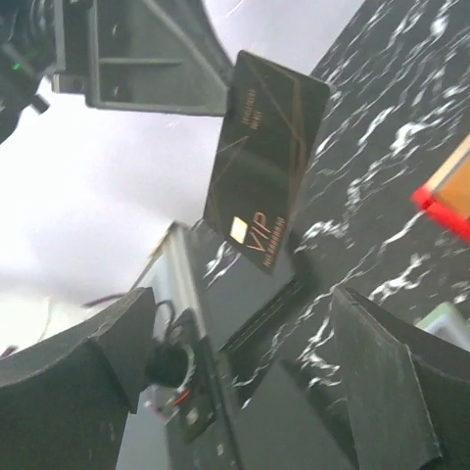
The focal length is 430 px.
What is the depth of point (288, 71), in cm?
16.3
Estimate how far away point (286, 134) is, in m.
0.171
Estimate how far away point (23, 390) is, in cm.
7.0
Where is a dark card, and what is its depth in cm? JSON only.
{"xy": [277, 97], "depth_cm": 16.9}
